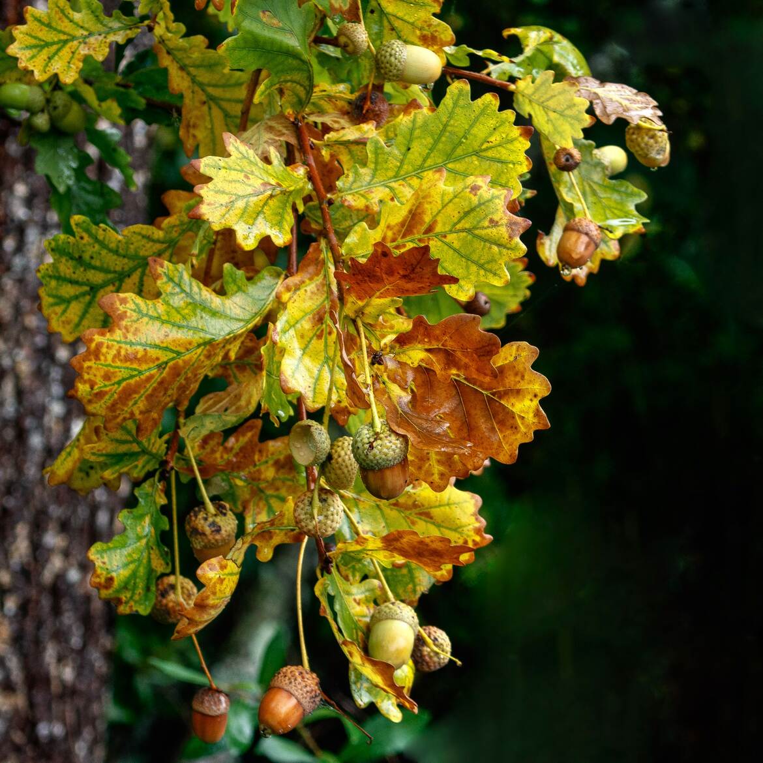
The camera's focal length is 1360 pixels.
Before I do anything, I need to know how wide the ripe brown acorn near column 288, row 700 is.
1.6 cm
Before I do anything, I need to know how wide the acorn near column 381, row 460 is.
1.5 cm
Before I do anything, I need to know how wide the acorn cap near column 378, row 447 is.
1.6 cm
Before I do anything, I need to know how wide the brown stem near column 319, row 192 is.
0.3 cm
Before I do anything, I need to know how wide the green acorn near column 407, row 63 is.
1.3 cm
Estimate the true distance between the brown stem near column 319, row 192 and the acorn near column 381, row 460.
9.8 cm
